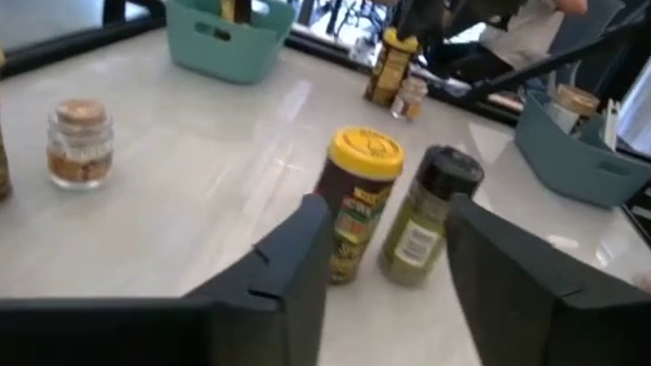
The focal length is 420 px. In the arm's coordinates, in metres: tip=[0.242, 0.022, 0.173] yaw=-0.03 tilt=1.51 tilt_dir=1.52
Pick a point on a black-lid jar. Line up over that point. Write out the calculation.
Black-lid jar: pixel (429, 217)
Where the gripper would land: below the image
Error right in the image ≈ 0.073 m
Error up in the image ≈ 0.151 m
Image right, in the arm's axes = (cos(yaw), sin(yaw)) = (cos(-0.03), sin(-0.03)) = (1.000, -0.030)
Image up, in the arm's axes = (-sin(yaw), cos(yaw)) = (0.030, 1.000)
Move = error right × image right + error up × image up = 0.073 × (1.000, -0.030) + 0.151 × (0.030, 1.000) = (0.078, 0.149) m
Goal = tip + move = (0.242, 0.022) + (0.078, 0.149) = (0.320, 0.171) m
Distance to move = √(0.078² + 0.149²) = 0.168 m
Lined up before the move (within 0.02 m)? 0.168 ≥ 0.02, so no
